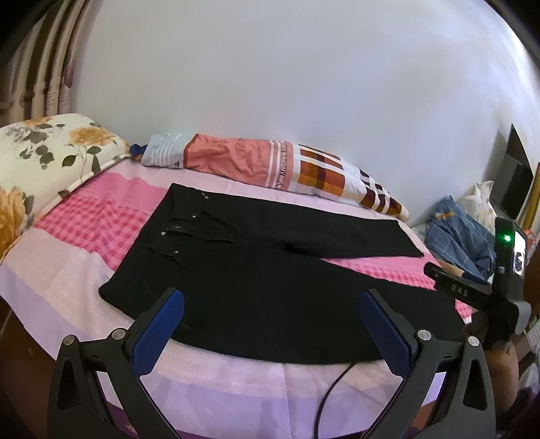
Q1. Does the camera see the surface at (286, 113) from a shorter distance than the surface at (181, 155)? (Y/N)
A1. N

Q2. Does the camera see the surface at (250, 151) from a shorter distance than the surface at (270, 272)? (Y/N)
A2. N

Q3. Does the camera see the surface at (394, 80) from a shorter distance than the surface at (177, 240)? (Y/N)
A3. N

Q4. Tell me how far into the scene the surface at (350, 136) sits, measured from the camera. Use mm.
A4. It's about 701mm away.

